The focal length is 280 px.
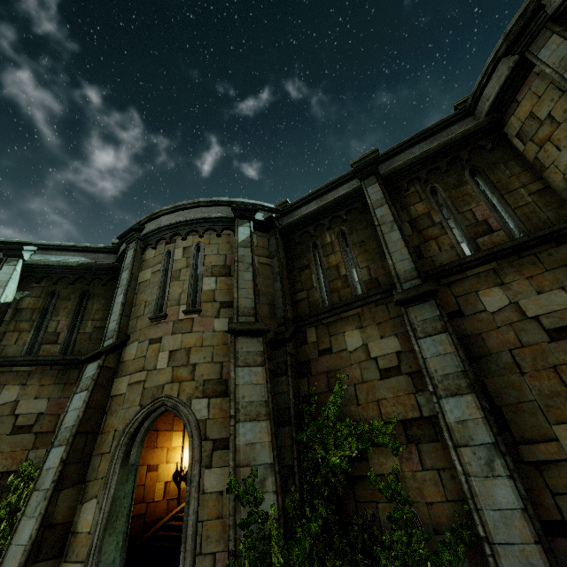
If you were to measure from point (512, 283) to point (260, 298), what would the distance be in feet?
19.6

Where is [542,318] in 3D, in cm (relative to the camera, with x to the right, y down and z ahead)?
(478, 65, 523)

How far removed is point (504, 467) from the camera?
166 inches

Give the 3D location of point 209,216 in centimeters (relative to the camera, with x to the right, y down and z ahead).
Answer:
(-248, -225, 952)

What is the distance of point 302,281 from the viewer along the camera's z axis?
8906mm

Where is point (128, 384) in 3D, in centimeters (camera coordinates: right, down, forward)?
(-394, 255, 718)

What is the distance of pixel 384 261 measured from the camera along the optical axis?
767cm

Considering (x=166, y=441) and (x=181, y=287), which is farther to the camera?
(x=166, y=441)

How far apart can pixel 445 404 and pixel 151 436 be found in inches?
483

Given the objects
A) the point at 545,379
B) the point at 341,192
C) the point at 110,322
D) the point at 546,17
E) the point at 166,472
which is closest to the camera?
the point at 545,379

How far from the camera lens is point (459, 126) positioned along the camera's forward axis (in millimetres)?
8016

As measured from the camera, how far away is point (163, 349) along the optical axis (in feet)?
24.3

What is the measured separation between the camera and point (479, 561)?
4227 mm

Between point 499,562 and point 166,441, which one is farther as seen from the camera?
point 166,441

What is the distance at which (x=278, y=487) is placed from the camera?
17.0ft

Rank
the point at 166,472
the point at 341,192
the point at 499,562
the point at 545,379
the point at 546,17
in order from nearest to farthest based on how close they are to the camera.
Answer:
the point at 499,562 < the point at 545,379 < the point at 546,17 < the point at 341,192 < the point at 166,472

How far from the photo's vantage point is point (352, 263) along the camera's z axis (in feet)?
40.7

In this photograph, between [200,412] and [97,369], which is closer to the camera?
[200,412]

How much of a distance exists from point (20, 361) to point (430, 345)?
1133cm

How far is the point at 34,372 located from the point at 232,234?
7.35 m

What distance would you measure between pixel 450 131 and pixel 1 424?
48.8ft

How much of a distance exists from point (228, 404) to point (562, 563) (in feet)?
19.0

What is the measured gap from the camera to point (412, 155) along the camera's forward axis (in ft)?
27.8
